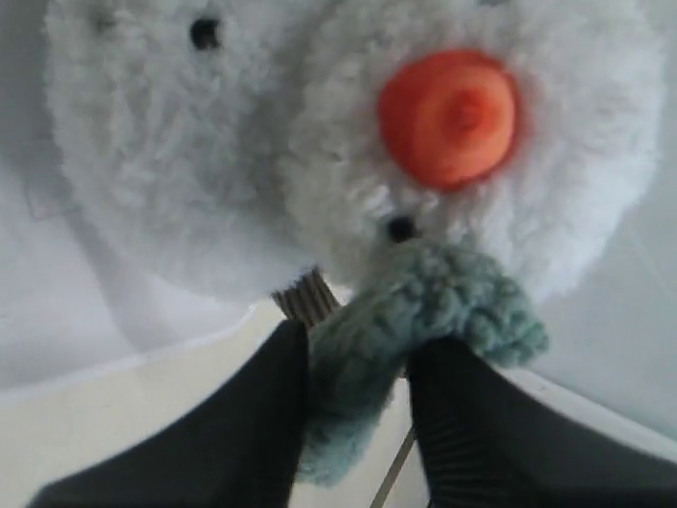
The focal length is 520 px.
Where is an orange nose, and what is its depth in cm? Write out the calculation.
Position in the image: (447, 110)
Edge pixels: (386, 144), (516, 92)
Span in the image = √((516 − 386)² + (144 − 92)²) = 140 px
Actual span ≈ 2.7 cm
Distance from the camera = focal length × actual span / span in the image = 520 × 2.7 / 140 = 10.0 cm
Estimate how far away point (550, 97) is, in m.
0.102
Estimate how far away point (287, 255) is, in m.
0.144
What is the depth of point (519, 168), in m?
0.105
